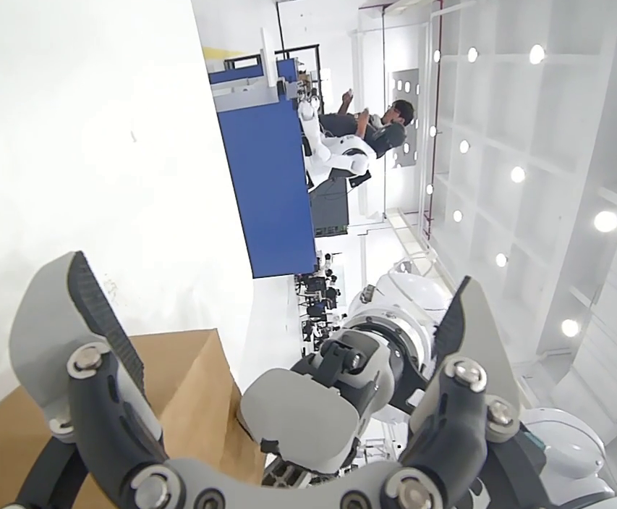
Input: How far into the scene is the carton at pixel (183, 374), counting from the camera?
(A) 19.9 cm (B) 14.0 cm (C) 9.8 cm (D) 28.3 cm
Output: (B)
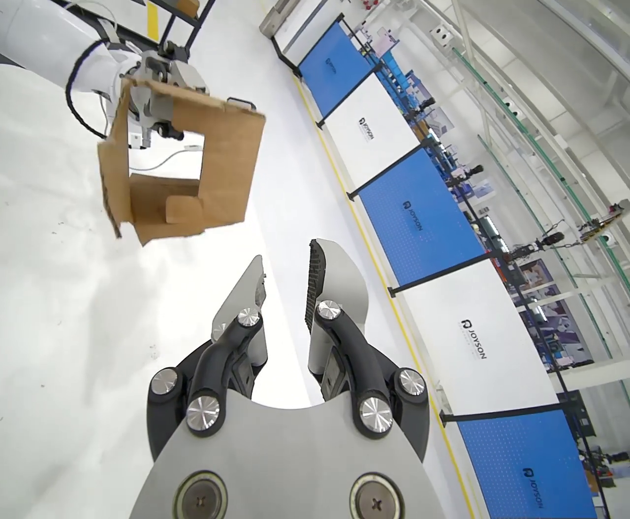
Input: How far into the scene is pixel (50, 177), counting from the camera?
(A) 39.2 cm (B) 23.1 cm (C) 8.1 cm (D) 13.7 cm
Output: (A)
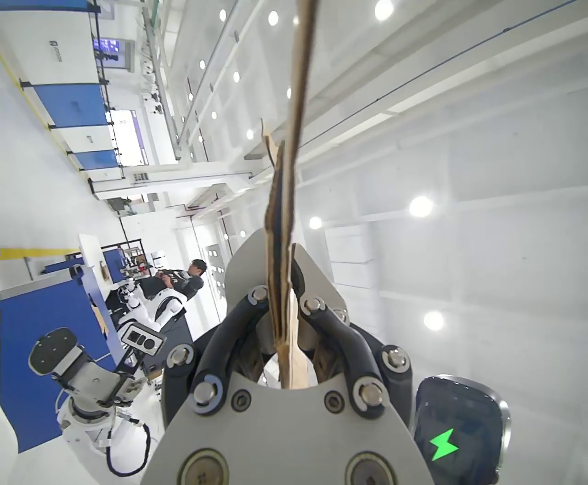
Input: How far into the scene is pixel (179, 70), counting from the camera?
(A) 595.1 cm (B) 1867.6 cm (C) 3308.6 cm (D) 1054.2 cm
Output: (A)
